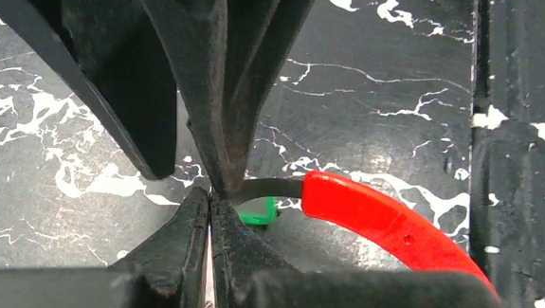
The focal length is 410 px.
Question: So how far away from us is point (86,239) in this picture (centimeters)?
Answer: 20.2 centimeters.

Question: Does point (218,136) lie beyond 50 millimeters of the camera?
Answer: Yep.

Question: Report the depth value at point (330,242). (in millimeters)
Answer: 208 millimeters.

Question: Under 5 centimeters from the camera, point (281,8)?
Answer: Nope.

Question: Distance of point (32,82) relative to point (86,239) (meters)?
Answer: 0.108 meters.

